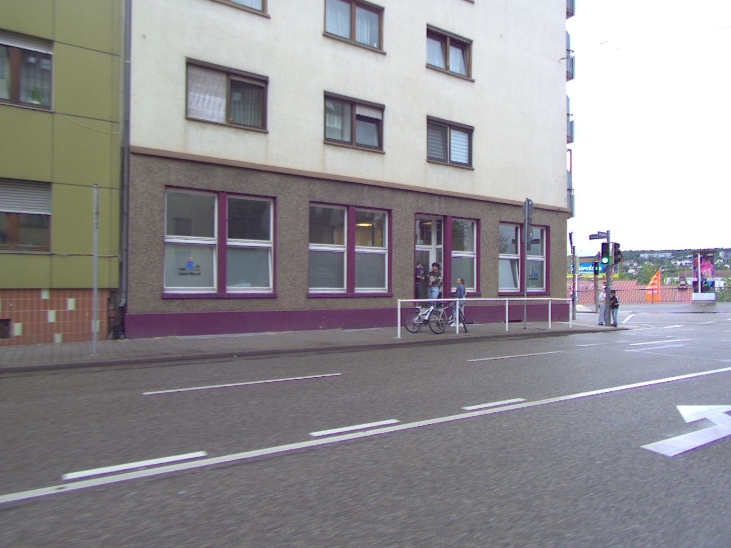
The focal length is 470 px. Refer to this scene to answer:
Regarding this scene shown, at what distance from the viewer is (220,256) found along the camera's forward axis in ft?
40.1

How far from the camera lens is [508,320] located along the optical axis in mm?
17647

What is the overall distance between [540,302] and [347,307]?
9.24 metres

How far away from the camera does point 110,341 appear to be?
9.99 metres

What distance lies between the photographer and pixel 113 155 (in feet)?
35.2

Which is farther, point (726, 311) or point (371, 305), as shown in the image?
point (726, 311)

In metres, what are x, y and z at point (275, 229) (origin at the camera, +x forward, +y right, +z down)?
(13.11, -2.52, -1.20)

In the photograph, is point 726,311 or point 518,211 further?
point 726,311

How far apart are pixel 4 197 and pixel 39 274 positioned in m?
1.72

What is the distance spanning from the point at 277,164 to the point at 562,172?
1319 cm

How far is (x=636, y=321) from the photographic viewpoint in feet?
66.4

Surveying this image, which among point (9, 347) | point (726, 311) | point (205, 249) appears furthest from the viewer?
point (726, 311)

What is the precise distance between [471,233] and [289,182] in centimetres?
756

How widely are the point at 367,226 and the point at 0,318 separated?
544 inches

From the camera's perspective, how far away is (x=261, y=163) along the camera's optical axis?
1280cm

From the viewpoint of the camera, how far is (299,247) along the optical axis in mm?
13503

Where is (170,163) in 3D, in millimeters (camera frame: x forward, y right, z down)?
(11507, -4867, -2665)

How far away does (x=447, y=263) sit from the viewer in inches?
659

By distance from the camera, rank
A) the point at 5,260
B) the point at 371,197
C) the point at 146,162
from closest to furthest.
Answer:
the point at 5,260 → the point at 146,162 → the point at 371,197

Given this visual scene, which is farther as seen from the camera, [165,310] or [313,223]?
[313,223]

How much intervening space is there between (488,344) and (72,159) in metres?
10.4

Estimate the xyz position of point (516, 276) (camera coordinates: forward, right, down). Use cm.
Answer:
(1916, 597, 11)

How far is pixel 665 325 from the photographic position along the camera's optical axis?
17980 millimetres
